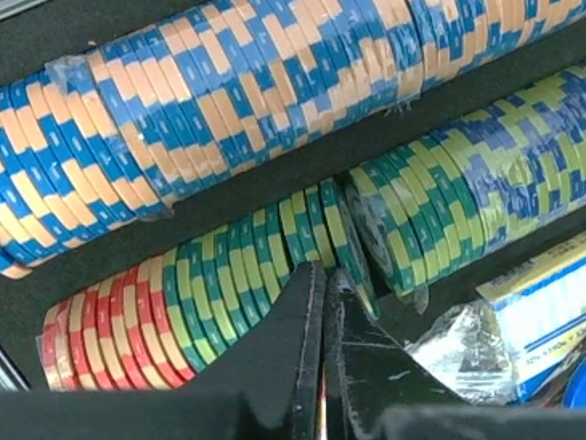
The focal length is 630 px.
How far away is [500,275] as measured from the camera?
0.613ft

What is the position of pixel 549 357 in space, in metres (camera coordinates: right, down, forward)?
(0.079, 0.042, 0.190)

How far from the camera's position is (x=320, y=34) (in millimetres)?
132

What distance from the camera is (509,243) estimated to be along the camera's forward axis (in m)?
0.181

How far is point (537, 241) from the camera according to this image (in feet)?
0.604

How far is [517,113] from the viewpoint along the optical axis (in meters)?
0.161

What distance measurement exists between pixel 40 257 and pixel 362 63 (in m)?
0.084

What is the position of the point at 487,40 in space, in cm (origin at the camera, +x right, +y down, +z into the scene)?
(4.6, -4.2, 14.4)

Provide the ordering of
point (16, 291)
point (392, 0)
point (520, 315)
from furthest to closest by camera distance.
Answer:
point (520, 315) > point (16, 291) > point (392, 0)

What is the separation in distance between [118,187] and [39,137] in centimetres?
1.8

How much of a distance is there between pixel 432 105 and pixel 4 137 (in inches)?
3.99

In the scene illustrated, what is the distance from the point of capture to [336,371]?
85mm

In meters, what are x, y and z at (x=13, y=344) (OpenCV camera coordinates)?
(-0.069, 0.031, 0.159)

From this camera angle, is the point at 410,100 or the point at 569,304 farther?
the point at 569,304

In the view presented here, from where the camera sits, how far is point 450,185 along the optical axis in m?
0.155

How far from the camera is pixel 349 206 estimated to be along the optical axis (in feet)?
0.539

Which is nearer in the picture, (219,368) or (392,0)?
(219,368)

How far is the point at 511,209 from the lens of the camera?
158 mm

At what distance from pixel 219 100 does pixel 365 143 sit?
0.045 meters

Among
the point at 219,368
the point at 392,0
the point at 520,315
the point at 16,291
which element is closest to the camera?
the point at 219,368

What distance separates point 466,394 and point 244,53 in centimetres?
11.7

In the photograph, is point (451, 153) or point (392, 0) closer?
point (392, 0)
